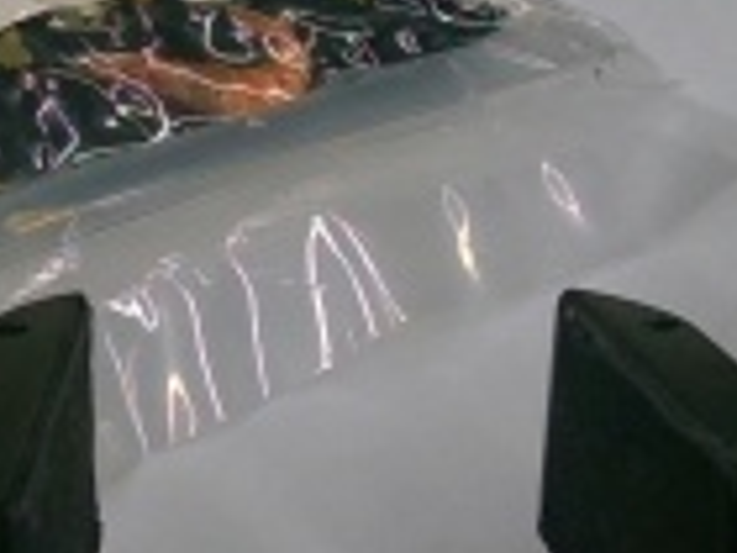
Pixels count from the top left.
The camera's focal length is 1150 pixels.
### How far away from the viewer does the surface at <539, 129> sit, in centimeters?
approx. 21.4 centimeters

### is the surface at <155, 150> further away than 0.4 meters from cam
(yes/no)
no

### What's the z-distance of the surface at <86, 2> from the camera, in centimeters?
approx. 18.9 centimeters

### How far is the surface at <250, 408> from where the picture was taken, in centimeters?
approx. 16.5 centimeters

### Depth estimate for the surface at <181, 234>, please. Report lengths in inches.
approx. 7.3 inches

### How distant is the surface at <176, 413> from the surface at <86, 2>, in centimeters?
approx. 7.4 centimeters

